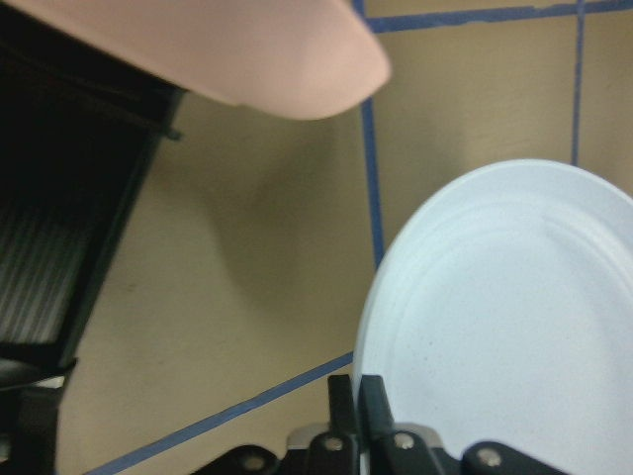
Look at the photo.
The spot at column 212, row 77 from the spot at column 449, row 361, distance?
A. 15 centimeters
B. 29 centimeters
A

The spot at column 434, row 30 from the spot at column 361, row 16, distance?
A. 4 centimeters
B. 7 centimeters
B

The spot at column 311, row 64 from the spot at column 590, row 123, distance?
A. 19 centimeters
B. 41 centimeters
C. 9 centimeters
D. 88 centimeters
B

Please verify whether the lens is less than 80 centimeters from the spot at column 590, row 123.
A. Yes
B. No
A

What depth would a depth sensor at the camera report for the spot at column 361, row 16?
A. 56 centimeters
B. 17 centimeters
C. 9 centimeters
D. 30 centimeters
D

